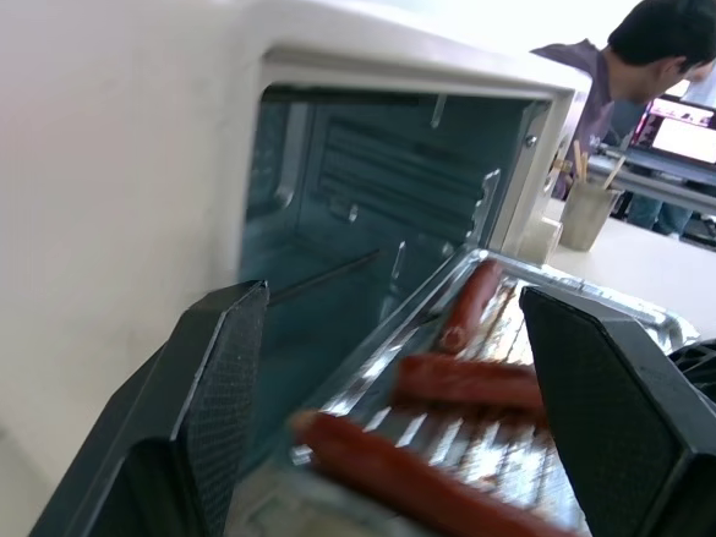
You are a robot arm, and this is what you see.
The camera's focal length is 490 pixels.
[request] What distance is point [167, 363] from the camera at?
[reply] Depth: 68 mm.
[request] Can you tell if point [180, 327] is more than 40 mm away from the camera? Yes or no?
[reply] yes
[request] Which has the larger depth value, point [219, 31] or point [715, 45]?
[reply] Point [715, 45] is more distant.
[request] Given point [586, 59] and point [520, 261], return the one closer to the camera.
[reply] Point [520, 261] is the nearer one.
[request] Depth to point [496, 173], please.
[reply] About 356 mm from the camera.
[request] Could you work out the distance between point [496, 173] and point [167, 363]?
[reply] Roughly 327 mm.
